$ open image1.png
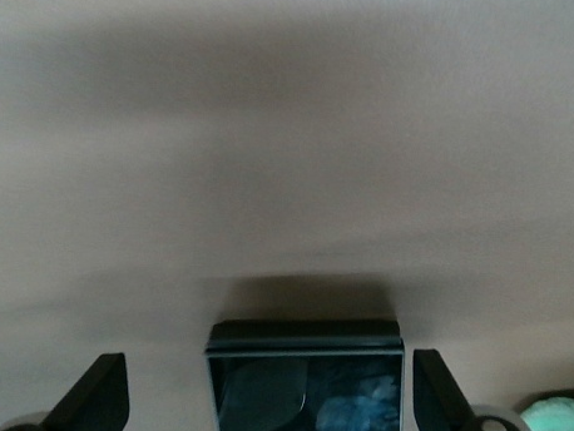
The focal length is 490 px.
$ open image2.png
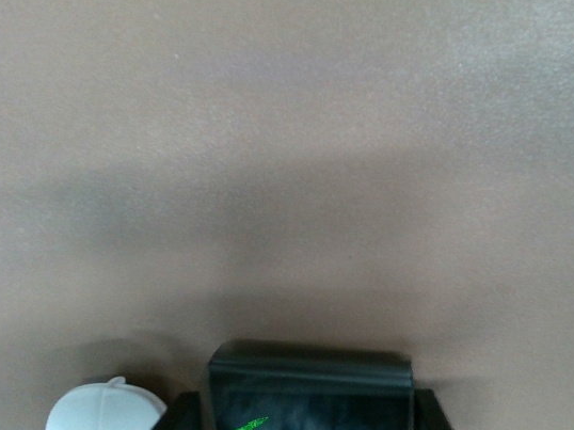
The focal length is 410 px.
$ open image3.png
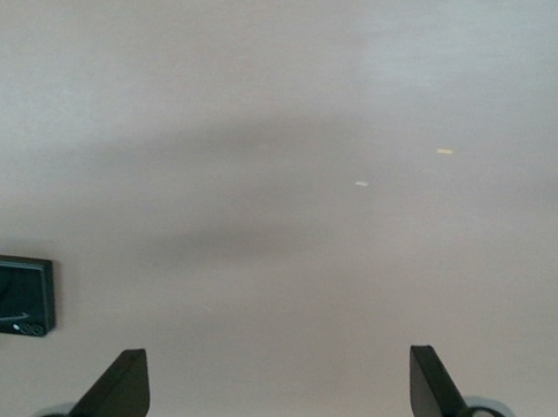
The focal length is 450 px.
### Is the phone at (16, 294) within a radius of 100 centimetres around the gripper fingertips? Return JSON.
{"answer": true}

